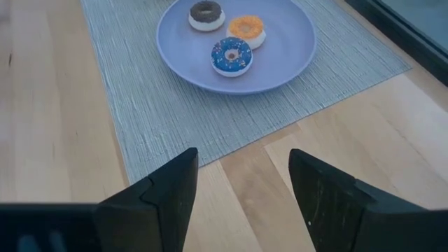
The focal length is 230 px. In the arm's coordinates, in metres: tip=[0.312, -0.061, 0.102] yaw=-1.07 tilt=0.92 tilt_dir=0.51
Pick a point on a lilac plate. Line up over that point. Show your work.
Lilac plate: at (287, 48)
Going straight down, the gripper lands at: (237, 213)
Offset right in the picture ≈ 0.071 m
Offset up in the picture ≈ 0.202 m
Picture right, in the arm's axes = (cos(yaw), sin(yaw)) = (cos(-1.07), sin(-1.07)) = (0.480, -0.877)
Picture up, in the arm's axes = (-sin(yaw), cos(yaw)) = (0.877, 0.480)
Move = offset right * picture right + offset up * picture up = 0.071 * (0.480, -0.877) + 0.202 * (0.877, 0.480) = (0.211, 0.035) m
Goal = tip + move = (0.312, -0.061) + (0.211, 0.035) = (0.523, -0.026) m
Length of the move = sqrt(0.211^2 + 0.035^2) = 0.214 m
Lined up before the move (within 0.02 m)? 0.214 >= 0.02, so no
